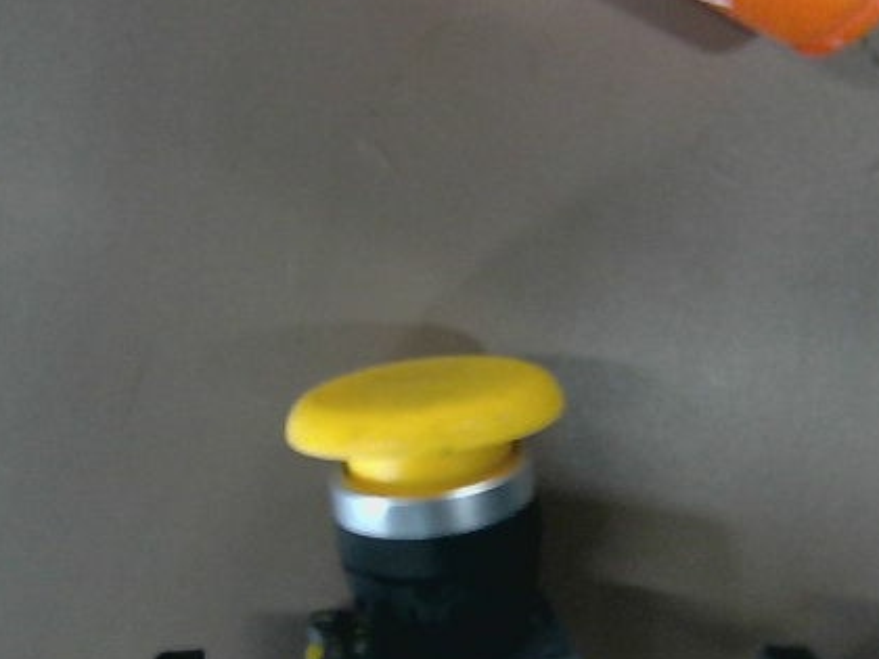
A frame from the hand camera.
longest dimension the yellow-capped button seen at (419, 427)
37 mm
depth of the yellow-capped button seen at (419, 427)
125 mm
